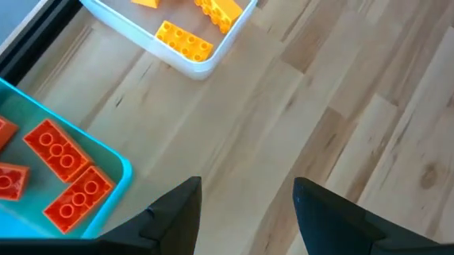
Robot, how far are your fingertips from the teal bin at pixel x=5, y=218? In millimetres, please. A rough figure will do. 299mm
Robot, how far are your fingertips from the red-orange block at pixel x=0, y=178? In millimetres, please. A rough figure will do. 275mm
